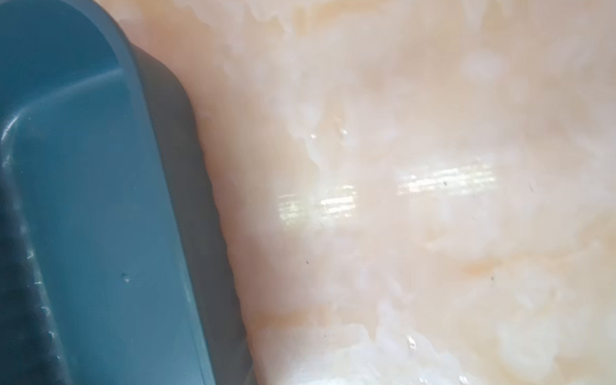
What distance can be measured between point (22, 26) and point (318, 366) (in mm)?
203

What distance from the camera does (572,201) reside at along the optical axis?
16.4 centimetres

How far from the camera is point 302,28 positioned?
0.178m

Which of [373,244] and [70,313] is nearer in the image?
[373,244]

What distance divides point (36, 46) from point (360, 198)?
0.541 feet

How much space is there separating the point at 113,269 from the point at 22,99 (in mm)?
106

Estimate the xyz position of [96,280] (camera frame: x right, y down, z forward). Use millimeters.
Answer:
(-132, 51, 206)

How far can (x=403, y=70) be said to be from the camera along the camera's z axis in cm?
17.2

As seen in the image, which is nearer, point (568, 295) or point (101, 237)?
point (568, 295)

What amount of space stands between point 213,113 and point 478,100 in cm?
12.7

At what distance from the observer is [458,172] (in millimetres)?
171

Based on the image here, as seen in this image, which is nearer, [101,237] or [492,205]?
[492,205]

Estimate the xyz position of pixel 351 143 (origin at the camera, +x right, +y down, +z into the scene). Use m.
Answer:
(0.020, -0.022, 0.178)

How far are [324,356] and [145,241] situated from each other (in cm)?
11.9

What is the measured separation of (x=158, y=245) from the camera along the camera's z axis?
0.197 meters

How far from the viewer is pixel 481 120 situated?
6.61 inches

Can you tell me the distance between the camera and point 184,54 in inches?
7.41

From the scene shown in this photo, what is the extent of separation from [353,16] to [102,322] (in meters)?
0.216

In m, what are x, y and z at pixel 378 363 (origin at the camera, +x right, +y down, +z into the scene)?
(0.037, 0.084, 0.183)

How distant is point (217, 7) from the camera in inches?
7.23

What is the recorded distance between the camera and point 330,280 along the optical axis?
0.184 m
